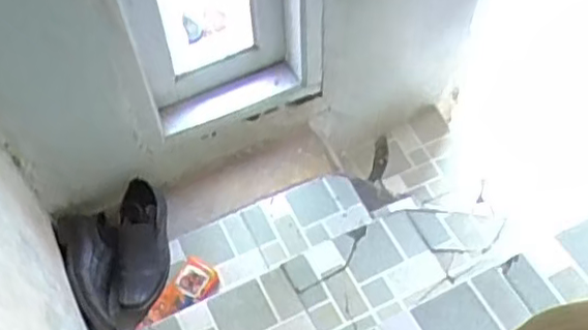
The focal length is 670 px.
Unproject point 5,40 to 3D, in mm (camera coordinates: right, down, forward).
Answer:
(-512, -221, 1193)

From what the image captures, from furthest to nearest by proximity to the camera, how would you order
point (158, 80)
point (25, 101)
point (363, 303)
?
point (158, 80) → point (25, 101) → point (363, 303)

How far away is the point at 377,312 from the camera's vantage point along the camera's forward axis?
3.761 ft

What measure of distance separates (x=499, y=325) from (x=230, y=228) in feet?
2.209

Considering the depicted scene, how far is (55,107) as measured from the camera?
130.4 cm

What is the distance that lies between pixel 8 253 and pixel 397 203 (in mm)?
833

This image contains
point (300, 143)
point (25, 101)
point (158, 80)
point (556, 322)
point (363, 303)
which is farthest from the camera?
point (300, 143)

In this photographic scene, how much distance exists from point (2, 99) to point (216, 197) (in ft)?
1.584

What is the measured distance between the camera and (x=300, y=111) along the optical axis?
1621 millimetres

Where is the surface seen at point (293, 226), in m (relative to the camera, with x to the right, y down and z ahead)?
(-0.001, 0.136, 1.499)

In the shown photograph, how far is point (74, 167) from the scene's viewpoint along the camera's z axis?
1416mm

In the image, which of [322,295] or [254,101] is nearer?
[322,295]

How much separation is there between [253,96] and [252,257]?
0.375 metres

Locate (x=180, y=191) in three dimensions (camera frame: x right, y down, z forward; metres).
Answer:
(-0.245, 0.058, 1.454)

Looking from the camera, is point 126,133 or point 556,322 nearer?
point 556,322

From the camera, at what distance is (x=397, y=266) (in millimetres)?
1185

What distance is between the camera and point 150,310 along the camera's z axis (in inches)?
52.74

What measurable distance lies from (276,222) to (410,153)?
19.06 inches

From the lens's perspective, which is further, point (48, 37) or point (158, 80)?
point (158, 80)

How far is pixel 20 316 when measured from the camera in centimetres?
84.3

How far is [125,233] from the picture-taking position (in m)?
1.401

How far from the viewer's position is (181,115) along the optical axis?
1494mm

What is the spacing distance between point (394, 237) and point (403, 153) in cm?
62.6
